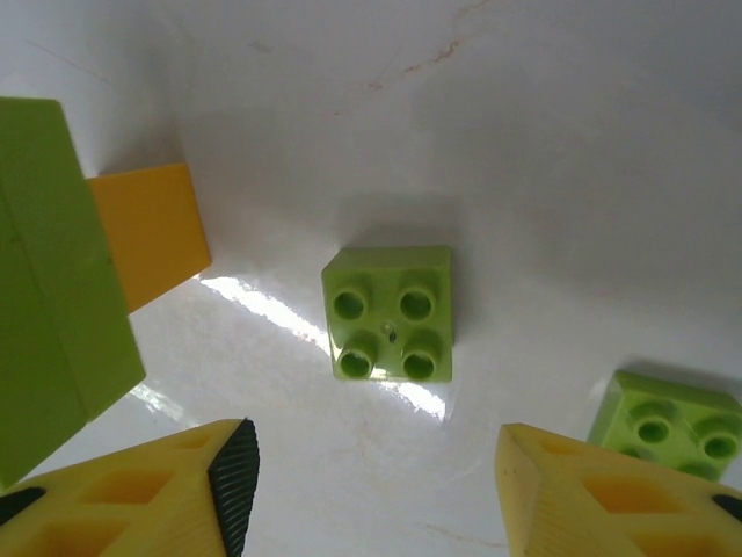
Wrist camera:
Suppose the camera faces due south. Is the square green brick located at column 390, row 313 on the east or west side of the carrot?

west

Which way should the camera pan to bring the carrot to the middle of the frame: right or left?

left

